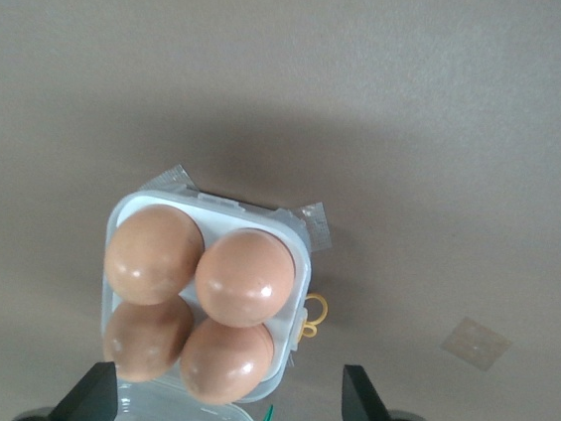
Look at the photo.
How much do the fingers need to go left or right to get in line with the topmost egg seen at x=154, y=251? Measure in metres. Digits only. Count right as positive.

-0.035

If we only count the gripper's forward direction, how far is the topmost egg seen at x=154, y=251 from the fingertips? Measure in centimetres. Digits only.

1.0

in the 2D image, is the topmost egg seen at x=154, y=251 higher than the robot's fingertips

yes

